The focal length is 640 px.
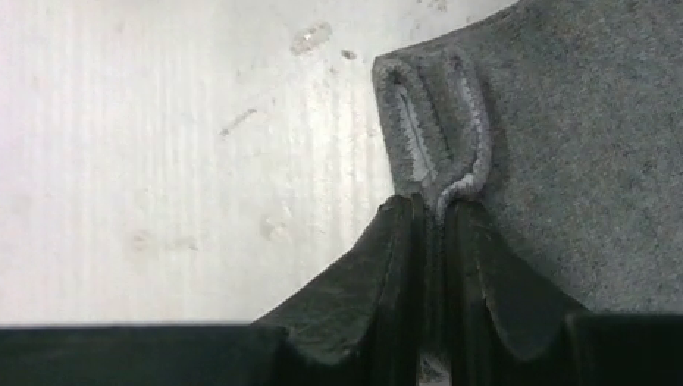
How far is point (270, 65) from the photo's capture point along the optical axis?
0.18 m

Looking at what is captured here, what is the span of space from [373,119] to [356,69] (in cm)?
1.5

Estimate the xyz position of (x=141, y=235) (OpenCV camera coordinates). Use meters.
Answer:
(-0.053, 0.011, 0.184)

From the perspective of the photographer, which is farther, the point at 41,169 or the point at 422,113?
the point at 41,169

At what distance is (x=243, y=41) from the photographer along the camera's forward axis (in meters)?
0.18

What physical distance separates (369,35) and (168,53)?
5.8cm

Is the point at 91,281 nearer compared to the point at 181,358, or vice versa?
the point at 181,358

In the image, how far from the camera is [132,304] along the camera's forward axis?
0.18 meters

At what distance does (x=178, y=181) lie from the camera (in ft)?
0.60

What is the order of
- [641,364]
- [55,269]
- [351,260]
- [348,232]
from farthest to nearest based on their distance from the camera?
[55,269] > [348,232] > [351,260] > [641,364]

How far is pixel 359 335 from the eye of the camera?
0.07 m

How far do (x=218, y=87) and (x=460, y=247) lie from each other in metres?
0.10

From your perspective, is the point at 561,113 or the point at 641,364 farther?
the point at 561,113

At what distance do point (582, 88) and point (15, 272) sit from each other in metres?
0.16

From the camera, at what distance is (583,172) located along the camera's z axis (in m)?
0.14

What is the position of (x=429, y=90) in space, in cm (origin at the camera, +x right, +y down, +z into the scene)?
(2.1, -2.5, 15.1)

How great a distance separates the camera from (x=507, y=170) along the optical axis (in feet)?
0.48

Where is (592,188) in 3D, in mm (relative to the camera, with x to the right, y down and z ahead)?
(58, -1, 142)

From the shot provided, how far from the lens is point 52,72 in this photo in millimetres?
195

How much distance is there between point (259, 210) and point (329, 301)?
3.55 inches

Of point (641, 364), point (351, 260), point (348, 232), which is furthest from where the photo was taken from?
point (348, 232)

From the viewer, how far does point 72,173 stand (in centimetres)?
19.1

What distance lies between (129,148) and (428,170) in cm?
8.8
